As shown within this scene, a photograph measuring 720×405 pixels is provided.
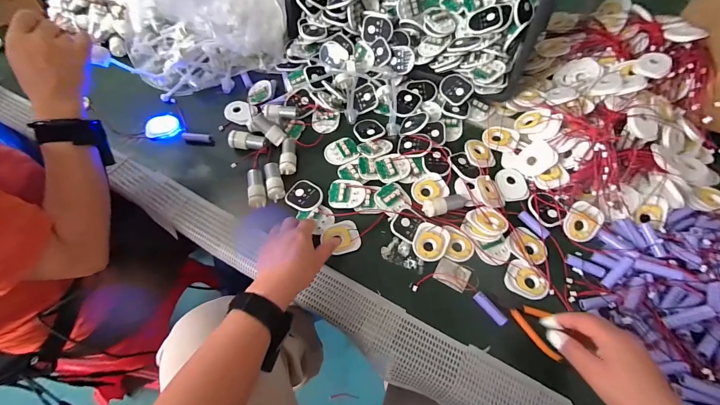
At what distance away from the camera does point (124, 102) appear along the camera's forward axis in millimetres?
661

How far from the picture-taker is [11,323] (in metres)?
0.522

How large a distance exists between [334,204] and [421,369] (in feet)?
0.861

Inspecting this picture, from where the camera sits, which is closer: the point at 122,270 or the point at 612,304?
the point at 612,304

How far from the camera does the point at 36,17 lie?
42.4 cm

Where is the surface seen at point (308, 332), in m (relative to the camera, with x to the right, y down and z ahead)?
(-0.098, 0.246, 0.640)

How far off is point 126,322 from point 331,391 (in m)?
0.641

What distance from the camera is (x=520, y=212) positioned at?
0.523 metres

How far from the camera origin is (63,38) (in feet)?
1.423

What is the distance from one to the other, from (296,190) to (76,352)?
0.515 m

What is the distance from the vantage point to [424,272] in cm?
49.3

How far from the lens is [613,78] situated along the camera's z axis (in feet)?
1.863

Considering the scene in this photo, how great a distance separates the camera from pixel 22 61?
410 mm

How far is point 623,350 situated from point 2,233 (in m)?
0.708

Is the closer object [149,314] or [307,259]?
[307,259]

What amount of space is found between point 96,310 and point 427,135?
690 millimetres

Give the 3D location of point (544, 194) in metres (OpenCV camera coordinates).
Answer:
(0.291, -0.012, 0.530)

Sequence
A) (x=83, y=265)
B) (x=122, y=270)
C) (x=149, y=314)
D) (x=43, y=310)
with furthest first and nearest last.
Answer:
(x=149, y=314) > (x=122, y=270) > (x=43, y=310) > (x=83, y=265)

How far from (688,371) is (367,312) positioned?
389 millimetres

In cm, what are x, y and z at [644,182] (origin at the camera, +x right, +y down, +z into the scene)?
(44.4, -3.1, 52.6)

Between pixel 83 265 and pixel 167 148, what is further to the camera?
pixel 167 148

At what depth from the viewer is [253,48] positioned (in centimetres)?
65.9

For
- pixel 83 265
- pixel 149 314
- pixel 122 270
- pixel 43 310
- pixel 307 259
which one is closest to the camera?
pixel 307 259
